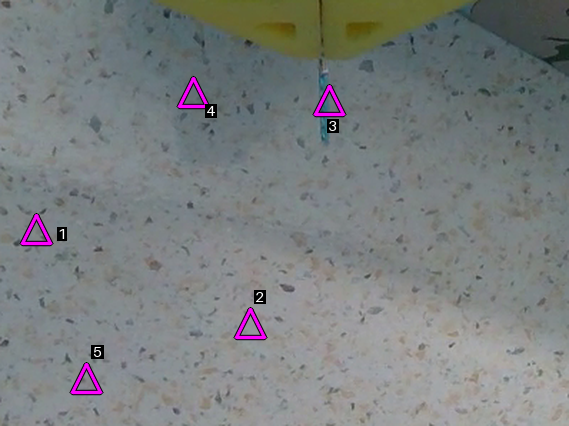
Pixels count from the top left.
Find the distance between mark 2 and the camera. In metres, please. 0.171 m
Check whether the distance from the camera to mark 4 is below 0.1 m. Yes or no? No
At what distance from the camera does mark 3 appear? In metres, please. 0.164 m
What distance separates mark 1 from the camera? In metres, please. 0.161 m
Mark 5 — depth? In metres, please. 0.168 m
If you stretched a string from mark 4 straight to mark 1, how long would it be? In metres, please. 0.058 m
